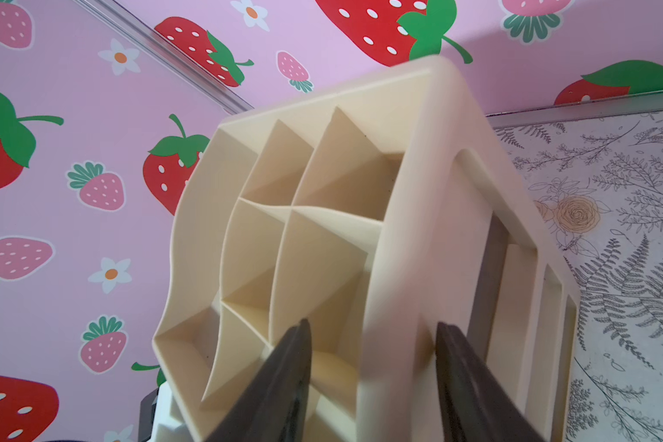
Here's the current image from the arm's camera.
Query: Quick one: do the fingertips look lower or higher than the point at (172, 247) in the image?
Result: Lower
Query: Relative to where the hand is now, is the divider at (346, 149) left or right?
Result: Left!
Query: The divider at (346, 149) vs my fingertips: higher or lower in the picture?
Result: Higher
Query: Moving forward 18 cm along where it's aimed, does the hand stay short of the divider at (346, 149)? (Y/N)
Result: N
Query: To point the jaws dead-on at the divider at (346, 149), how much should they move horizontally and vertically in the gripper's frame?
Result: 1.4 cm left and 3.5 cm up
